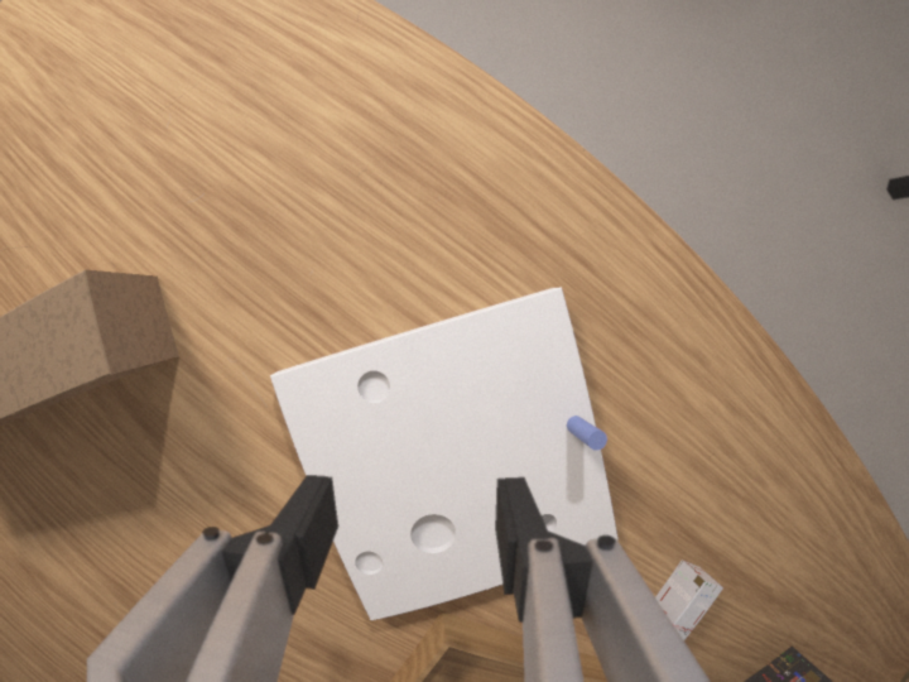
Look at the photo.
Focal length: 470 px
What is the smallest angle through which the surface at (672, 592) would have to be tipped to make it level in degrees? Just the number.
90
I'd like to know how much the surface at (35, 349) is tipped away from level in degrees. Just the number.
0
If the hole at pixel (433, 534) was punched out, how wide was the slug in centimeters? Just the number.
2.5
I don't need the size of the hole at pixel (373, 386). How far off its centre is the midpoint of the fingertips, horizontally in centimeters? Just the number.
2.7
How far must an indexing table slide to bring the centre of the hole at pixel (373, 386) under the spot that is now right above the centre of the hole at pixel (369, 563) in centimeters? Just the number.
10.2
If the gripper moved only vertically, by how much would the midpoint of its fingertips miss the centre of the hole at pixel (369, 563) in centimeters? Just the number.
8.5
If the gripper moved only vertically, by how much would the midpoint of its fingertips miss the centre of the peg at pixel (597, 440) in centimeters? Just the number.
8.9
